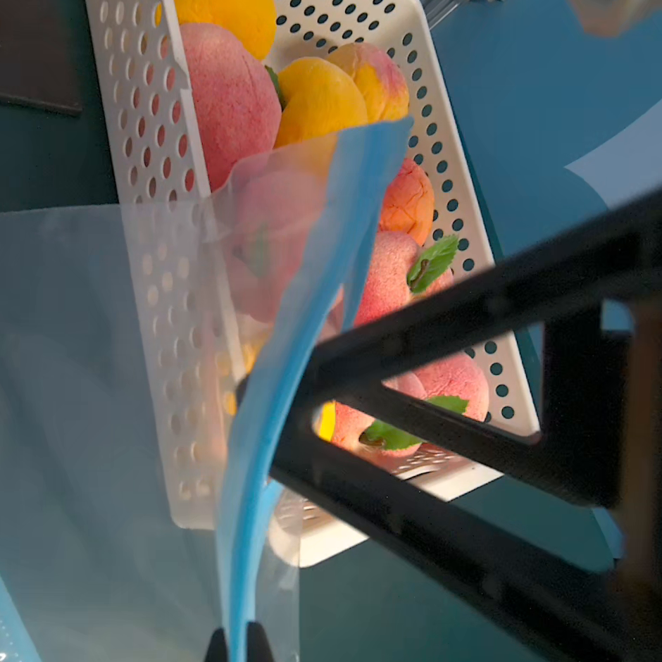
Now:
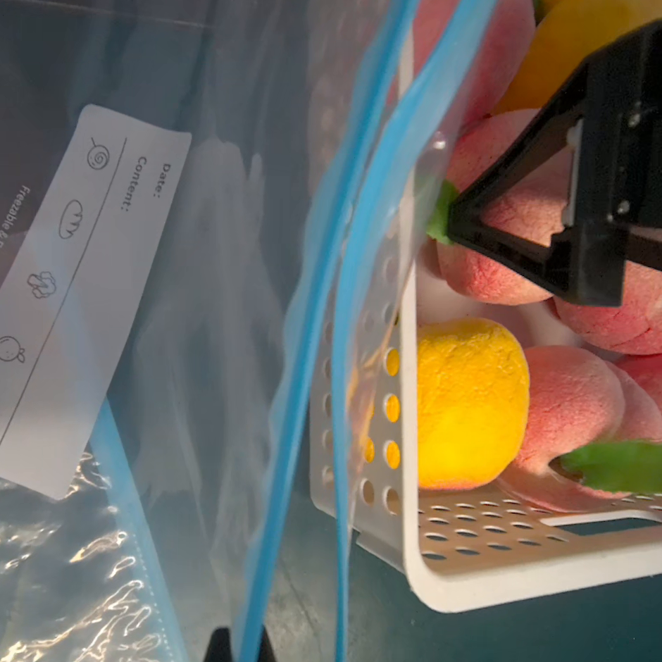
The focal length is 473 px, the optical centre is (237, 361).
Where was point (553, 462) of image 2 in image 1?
[361, 436]
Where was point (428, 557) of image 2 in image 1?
[281, 525]
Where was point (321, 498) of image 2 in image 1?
[180, 514]
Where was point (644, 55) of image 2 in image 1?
moved
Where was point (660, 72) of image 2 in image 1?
moved
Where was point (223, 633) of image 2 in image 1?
on the gripper
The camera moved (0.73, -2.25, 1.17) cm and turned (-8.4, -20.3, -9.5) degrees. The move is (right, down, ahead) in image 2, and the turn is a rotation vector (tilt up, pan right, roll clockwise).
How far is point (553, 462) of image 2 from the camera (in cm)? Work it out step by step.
Match in image 1: (361, 436)
Lens distortion: small, but non-square pixels can throw off triangulation
Depth ≈ 20.2 cm
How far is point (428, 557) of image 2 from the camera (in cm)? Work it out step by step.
Match in image 1: (281, 525)
Lens distortion: small, but non-square pixels can throw off triangulation
Depth ≈ 16.2 cm
